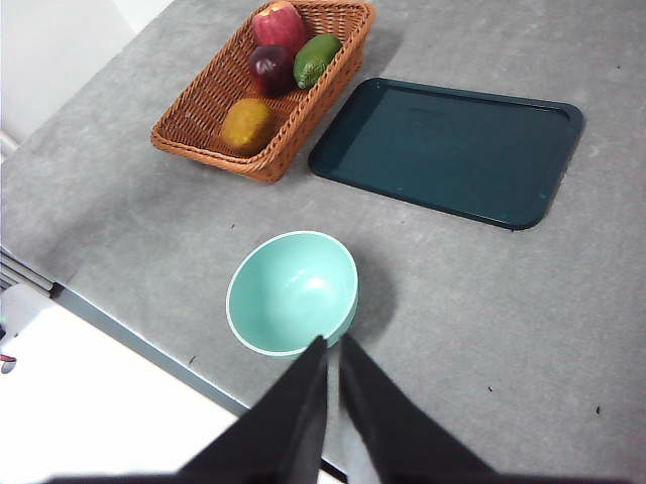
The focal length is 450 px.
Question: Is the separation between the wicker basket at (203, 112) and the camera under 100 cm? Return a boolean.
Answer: true

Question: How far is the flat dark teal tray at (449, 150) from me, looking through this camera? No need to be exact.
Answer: roughly 49 cm

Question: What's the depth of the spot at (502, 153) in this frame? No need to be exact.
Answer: roughly 47 cm

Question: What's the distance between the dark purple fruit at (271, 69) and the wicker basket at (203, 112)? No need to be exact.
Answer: roughly 11 cm

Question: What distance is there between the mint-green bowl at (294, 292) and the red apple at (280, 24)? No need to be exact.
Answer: roughly 37 cm

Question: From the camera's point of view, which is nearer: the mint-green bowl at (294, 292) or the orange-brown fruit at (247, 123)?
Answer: the mint-green bowl

